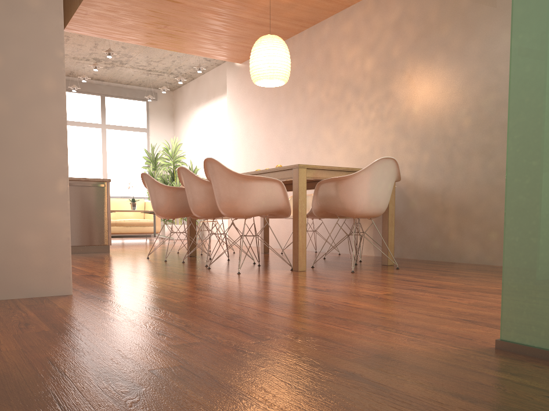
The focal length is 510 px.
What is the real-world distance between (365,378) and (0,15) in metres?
2.41

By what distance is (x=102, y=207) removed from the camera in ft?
20.3

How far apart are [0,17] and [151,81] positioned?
9112 mm

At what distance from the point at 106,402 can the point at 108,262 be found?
12.8 feet

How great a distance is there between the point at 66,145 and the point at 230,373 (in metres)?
1.85

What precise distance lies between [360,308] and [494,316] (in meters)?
0.54

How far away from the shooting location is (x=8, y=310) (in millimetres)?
2168

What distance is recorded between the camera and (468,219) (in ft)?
15.3

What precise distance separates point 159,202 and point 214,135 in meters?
5.61

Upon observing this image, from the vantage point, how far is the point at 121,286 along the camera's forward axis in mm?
2978

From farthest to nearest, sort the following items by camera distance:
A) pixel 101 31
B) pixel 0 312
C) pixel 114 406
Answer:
pixel 101 31
pixel 0 312
pixel 114 406

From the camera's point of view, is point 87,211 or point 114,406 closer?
point 114,406

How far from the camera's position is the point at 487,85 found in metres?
4.56

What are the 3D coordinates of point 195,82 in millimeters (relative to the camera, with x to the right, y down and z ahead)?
(-1670, -2601, 11183)

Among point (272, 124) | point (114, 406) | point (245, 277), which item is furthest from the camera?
point (272, 124)

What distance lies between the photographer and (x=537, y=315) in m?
1.44

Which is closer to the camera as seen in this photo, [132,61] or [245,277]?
[245,277]

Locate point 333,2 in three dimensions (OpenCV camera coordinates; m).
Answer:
(0.65, -2.23, 5.94)

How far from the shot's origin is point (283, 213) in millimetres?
4022

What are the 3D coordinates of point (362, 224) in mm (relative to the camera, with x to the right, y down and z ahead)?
(987, 219, 5791)

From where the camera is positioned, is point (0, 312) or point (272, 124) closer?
point (0, 312)

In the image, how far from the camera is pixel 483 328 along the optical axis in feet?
5.97

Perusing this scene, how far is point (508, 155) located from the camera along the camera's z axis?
1540 mm
